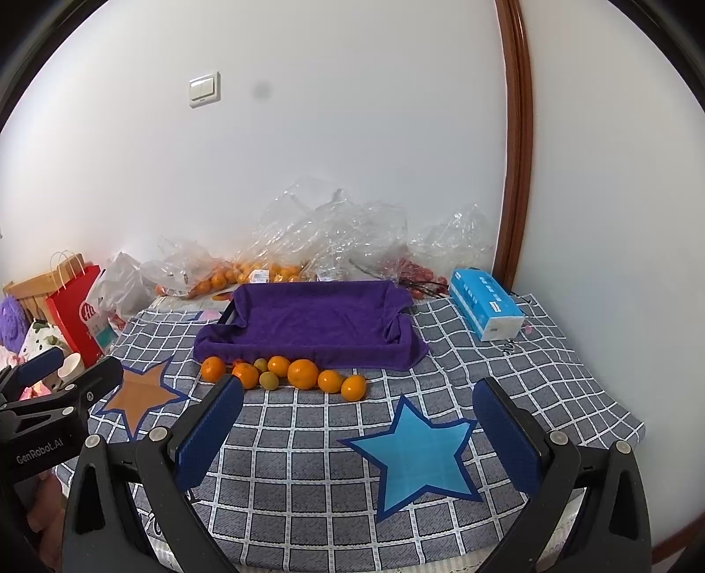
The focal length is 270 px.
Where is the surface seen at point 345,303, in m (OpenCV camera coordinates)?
(-0.024, 0.007, 0.542)

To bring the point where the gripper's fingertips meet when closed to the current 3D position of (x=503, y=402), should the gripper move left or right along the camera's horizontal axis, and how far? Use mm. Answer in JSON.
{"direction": "right", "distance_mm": 51}

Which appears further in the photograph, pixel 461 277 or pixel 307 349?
pixel 461 277

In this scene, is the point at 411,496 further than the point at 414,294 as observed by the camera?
No

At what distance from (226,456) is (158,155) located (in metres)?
0.734

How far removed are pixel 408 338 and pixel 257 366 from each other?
0.757 feet

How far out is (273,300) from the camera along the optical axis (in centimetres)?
54.9

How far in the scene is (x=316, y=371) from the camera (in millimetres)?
359

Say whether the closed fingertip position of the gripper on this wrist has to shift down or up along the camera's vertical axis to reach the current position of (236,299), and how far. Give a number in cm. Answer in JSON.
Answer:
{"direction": "up", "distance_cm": 3.8}

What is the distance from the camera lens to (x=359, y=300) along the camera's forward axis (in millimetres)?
547

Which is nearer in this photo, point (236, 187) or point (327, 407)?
point (327, 407)

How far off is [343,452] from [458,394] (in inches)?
6.65

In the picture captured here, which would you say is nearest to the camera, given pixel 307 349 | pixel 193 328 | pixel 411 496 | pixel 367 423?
pixel 411 496

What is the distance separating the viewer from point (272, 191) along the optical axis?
604mm

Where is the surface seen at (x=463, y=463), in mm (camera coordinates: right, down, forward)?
(121, 186, 249)

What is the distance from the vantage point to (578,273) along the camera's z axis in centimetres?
42.2

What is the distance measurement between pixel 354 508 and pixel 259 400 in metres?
0.195

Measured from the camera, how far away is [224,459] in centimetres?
25.0

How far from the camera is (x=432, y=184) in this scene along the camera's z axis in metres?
0.614

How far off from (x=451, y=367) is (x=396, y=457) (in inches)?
6.66

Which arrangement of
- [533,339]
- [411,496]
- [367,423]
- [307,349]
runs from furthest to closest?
[533,339] > [307,349] > [367,423] > [411,496]

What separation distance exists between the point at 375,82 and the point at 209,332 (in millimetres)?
630

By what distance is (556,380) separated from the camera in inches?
12.82

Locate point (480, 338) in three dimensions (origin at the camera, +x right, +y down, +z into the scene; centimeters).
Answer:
(21.1, 6.7, 42.7)

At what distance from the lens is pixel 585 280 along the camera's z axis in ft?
1.314

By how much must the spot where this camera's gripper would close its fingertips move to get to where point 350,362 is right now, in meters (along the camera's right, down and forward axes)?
(-0.011, 0.055, 0.261)

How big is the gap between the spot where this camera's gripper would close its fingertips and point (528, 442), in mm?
85
